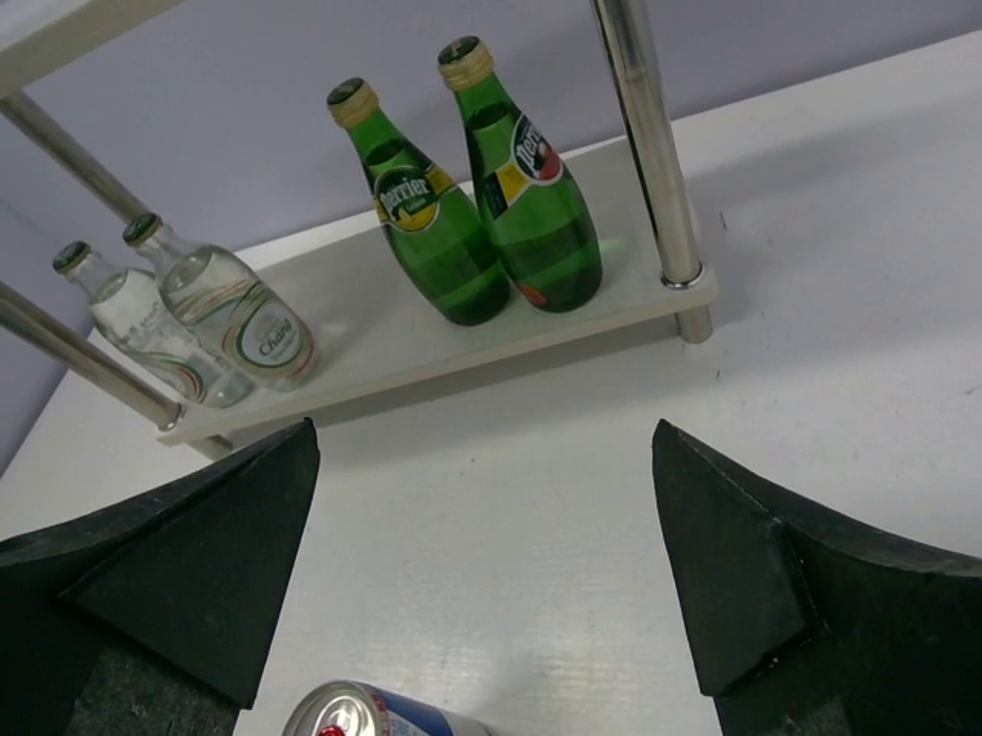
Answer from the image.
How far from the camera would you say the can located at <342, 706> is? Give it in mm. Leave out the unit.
259
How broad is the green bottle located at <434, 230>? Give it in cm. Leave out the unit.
5.3
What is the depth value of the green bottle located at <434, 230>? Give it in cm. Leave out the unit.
39.3
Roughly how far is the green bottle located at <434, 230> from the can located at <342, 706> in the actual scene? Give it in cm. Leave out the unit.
27.2
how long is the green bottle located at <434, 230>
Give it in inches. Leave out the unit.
7.3
